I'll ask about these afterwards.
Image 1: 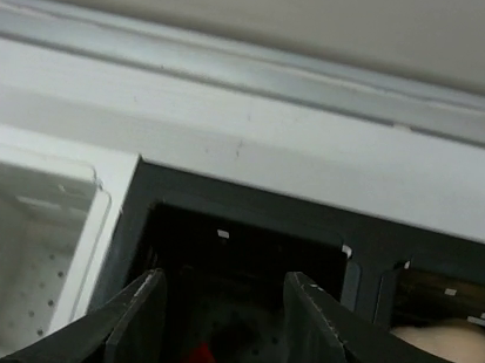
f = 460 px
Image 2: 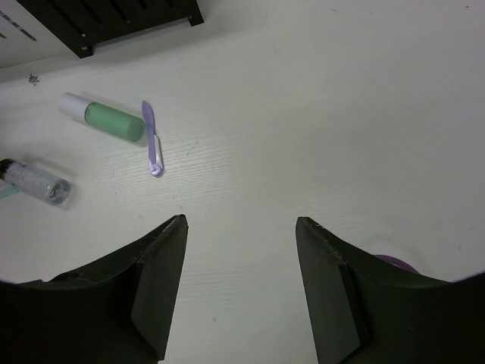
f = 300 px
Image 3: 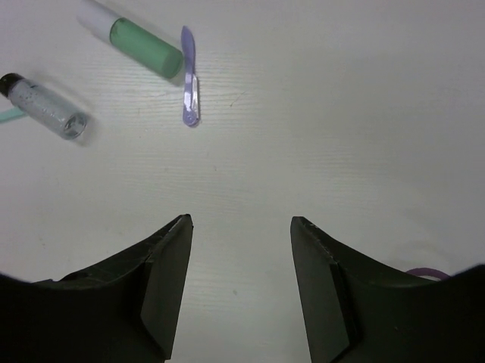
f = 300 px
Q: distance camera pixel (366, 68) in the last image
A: 11.5 in
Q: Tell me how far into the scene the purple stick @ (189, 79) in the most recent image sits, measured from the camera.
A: 12.3 in
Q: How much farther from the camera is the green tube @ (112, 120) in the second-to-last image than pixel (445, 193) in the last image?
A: 3.2 in
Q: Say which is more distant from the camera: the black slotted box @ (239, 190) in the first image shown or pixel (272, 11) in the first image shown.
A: pixel (272, 11) in the first image shown
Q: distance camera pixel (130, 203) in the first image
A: 6.8 in
